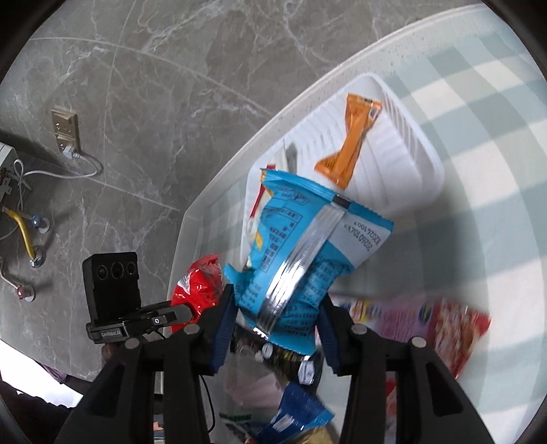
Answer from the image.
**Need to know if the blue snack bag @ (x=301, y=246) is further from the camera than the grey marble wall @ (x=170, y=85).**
no

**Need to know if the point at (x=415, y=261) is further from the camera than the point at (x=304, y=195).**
yes

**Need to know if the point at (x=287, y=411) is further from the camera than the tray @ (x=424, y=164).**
yes

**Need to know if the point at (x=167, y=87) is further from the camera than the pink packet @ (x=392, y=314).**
yes

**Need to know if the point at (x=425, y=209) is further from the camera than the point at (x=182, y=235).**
no

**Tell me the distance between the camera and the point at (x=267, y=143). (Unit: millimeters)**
340 mm

